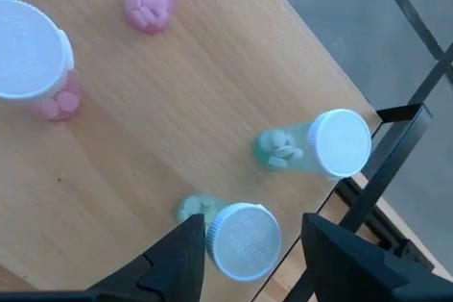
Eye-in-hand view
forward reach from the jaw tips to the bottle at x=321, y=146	0.017 meters.
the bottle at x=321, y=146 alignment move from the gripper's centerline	Right by 0.024 meters, up by 0.024 meters.
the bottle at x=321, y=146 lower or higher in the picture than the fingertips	Higher.
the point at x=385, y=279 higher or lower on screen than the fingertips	Lower.
